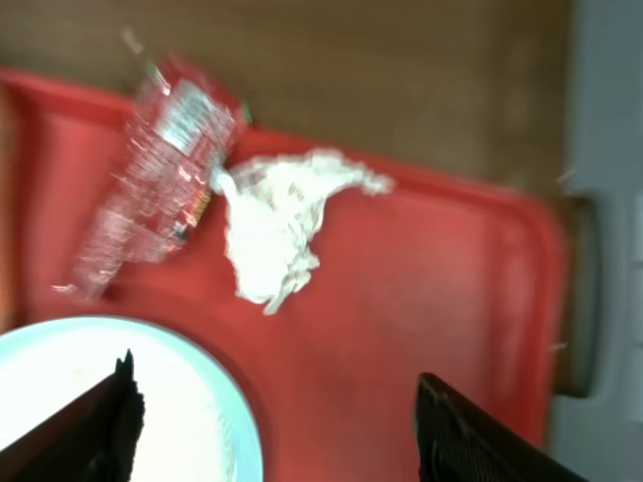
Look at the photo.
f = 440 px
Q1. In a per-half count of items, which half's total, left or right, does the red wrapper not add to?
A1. right

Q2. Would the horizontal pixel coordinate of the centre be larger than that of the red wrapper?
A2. yes

